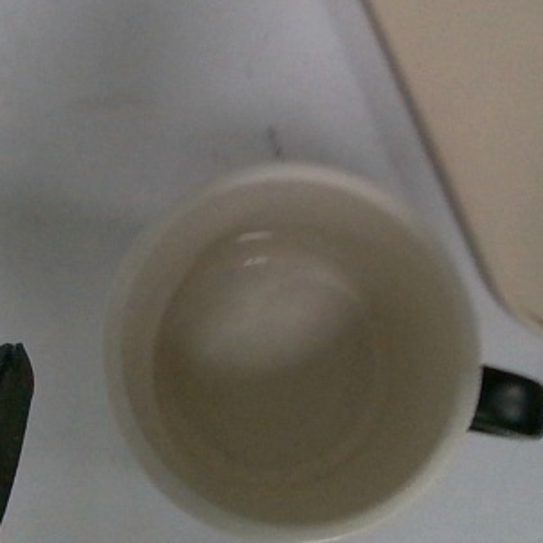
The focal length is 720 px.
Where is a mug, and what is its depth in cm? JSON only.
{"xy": [299, 378], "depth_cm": 25.8}
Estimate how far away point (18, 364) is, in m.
0.10
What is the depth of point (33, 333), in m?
0.26
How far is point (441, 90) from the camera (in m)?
0.29
